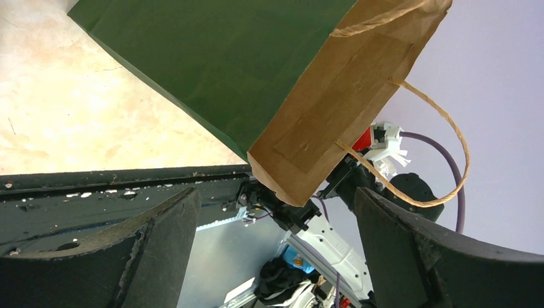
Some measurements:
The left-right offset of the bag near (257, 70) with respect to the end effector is 1.1 centimetres to the left.
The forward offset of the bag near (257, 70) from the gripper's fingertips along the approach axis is 4.9 centimetres.
